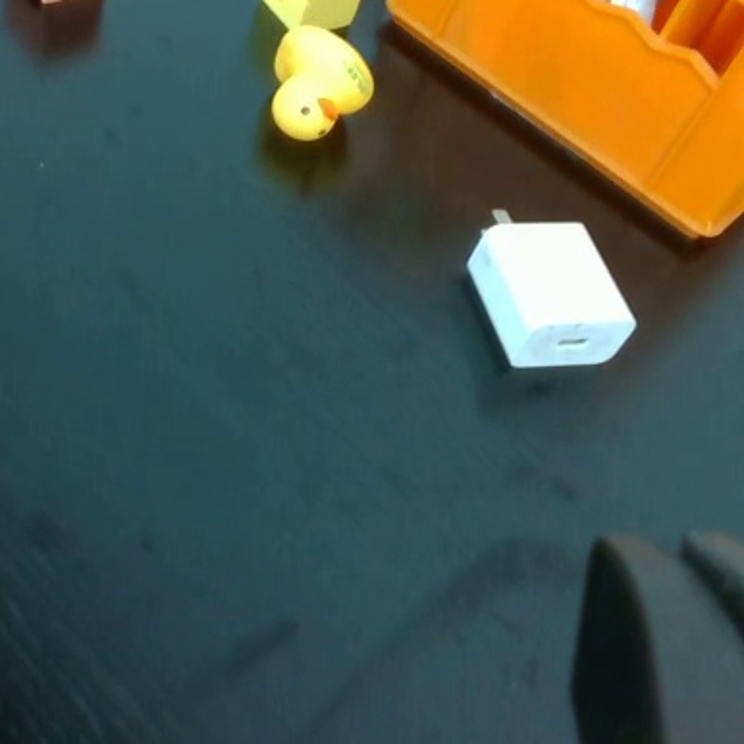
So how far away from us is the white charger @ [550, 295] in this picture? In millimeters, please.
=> 463 mm.
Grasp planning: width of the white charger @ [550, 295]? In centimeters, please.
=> 5.3 cm.
